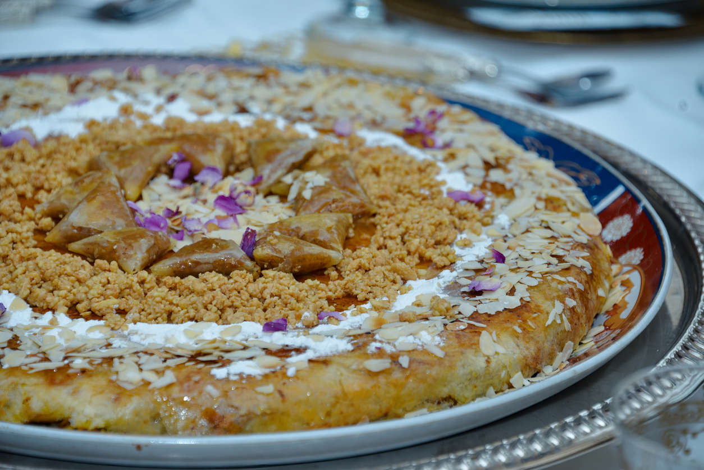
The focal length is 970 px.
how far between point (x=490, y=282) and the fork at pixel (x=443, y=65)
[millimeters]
Straight line: 252 mm.
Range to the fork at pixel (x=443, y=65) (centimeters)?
Estimated at 56.1 cm.
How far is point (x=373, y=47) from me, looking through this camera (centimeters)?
The camera is 56.5 cm from point (x=373, y=47).
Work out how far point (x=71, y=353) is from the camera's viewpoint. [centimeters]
Estimated at 30.9 cm.
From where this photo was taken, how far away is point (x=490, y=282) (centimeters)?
About 33.7 cm.
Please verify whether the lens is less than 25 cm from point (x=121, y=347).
no
